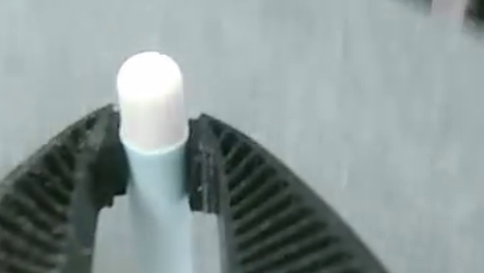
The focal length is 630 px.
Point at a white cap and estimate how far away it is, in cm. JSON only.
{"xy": [150, 76], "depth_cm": 12.5}
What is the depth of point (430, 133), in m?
0.432
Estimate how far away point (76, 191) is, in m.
0.109
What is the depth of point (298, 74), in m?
0.433
